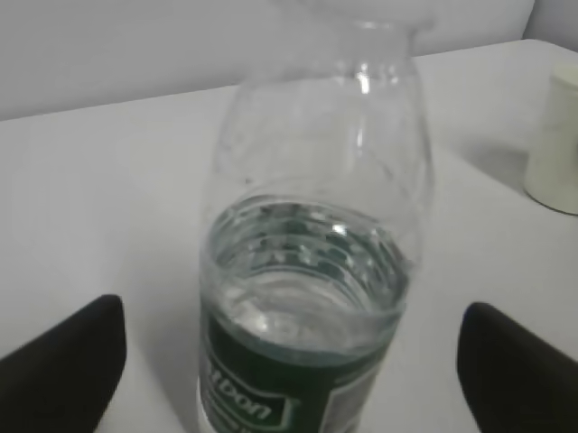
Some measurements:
Where along the depth axis is pixel [526, 207], counting from the camera?
A: 195 mm B: 320 mm C: 526 mm
B: 320 mm
How far into the scene is pixel [505, 324], counting from the camera?
A: 104 mm B: 465 mm C: 220 mm
A: 104 mm
Which sits further from the lens, pixel [475, 53] or pixel [522, 317]?
A: pixel [522, 317] B: pixel [475, 53]
B: pixel [475, 53]
closest to cam between pixel [161, 145] and pixel [122, 228]?
A: pixel [122, 228] B: pixel [161, 145]
A: pixel [122, 228]
What's the range from the camera to pixel [392, 400]?
A: 116 mm B: 184 mm C: 291 mm D: 73 mm
B: 184 mm
